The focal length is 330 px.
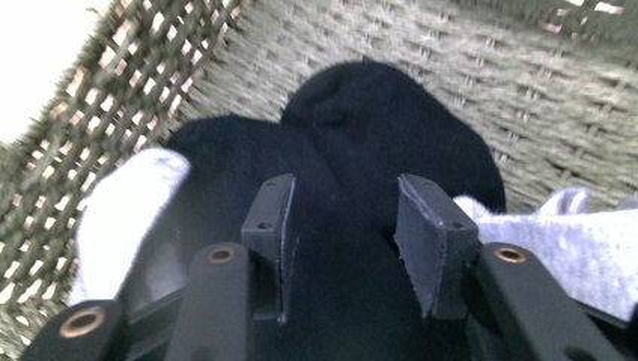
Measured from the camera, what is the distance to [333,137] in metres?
0.153

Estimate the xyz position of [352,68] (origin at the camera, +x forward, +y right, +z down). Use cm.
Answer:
(16.1, 1.7, -5.5)

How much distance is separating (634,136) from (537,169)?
0.119 ft

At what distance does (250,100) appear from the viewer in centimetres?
17.8

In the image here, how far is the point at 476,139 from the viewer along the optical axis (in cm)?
13.3

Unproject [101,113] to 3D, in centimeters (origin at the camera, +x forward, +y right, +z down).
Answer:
(14.9, -10.0, -3.0)

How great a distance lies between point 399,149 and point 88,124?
0.139 m

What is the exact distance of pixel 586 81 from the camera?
0.447 feet

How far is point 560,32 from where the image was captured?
142mm

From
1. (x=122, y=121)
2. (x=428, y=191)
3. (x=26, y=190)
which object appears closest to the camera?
(x=428, y=191)

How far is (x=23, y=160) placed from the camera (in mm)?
132

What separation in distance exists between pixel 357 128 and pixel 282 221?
8.3cm

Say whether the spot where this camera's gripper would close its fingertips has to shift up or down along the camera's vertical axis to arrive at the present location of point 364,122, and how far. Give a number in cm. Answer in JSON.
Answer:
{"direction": "up", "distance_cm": 3.2}

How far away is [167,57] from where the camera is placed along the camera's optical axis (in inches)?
6.45

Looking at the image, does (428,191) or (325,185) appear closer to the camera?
(428,191)

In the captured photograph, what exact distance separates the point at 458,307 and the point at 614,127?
116mm

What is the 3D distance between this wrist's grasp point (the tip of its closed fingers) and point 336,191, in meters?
0.027

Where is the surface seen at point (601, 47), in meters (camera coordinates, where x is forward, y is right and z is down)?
(0.137, 0.119, -0.056)

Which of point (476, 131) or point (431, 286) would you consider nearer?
point (431, 286)

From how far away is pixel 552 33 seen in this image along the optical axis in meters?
0.143

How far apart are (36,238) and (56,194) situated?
0.078 ft

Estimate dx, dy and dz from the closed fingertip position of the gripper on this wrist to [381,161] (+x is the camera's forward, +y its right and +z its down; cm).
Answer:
(2.6, 1.8, -1.4)

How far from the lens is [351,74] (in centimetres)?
16.0

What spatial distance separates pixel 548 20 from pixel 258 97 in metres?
0.141

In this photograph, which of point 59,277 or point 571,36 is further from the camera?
point 59,277

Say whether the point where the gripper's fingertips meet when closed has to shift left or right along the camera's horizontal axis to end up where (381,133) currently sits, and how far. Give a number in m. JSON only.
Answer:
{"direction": "right", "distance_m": 0.019}

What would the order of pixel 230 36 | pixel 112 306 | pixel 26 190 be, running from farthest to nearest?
pixel 230 36, pixel 26 190, pixel 112 306
